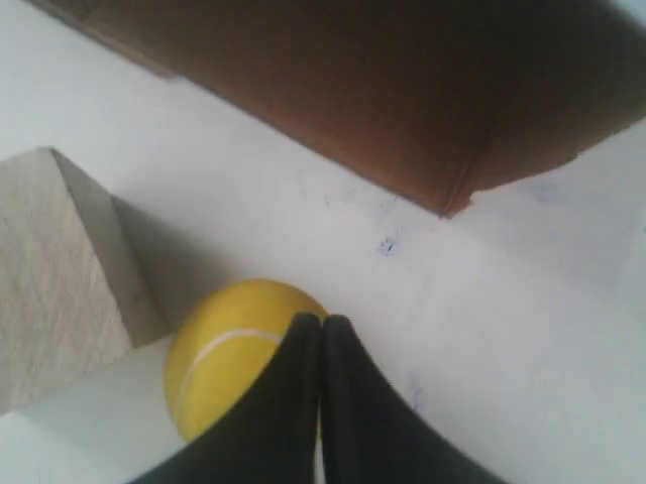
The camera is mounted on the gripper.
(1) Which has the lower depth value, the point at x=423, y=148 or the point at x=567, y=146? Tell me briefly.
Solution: Should be the point at x=567, y=146.
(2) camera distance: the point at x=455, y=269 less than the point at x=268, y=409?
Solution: No
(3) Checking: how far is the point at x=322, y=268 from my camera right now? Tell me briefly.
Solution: I'd say 8.0 inches.
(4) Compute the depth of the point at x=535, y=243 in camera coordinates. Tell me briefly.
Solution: Close to 8.7 inches.
